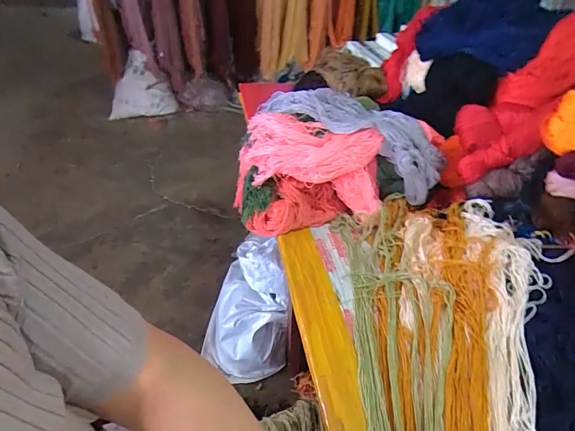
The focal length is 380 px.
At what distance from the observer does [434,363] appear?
0.46m

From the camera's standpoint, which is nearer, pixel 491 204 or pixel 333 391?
pixel 333 391

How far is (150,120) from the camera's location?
2.32 metres

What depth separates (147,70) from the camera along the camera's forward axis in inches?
87.78

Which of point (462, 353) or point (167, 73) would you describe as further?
point (167, 73)

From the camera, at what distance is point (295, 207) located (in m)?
0.68

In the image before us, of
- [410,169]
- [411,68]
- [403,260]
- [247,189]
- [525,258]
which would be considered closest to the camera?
[525,258]

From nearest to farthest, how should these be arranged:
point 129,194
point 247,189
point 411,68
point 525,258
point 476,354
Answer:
1. point 476,354
2. point 525,258
3. point 247,189
4. point 411,68
5. point 129,194

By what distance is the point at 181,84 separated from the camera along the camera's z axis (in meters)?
2.44

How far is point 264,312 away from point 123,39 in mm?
1967

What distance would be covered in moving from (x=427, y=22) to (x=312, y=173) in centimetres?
50.1

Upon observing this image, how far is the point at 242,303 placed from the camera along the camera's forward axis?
1.07 metres

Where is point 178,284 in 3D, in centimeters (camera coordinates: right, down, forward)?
(-39.4, 25.1, 139.0)

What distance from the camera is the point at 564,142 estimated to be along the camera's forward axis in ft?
1.62

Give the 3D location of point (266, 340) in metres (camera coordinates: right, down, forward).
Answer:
(-0.056, 0.336, 1.021)

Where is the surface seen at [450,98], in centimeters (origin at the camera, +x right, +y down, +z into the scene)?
(38.1, -27.2, 86.3)

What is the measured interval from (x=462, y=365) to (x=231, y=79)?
2381 mm

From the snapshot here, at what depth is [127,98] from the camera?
2.34 m

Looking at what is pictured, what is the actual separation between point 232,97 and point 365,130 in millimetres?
1804

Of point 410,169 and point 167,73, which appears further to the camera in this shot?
point 167,73

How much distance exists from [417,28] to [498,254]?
2.099 feet

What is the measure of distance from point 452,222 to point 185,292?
3.345ft

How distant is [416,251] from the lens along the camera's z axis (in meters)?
0.62
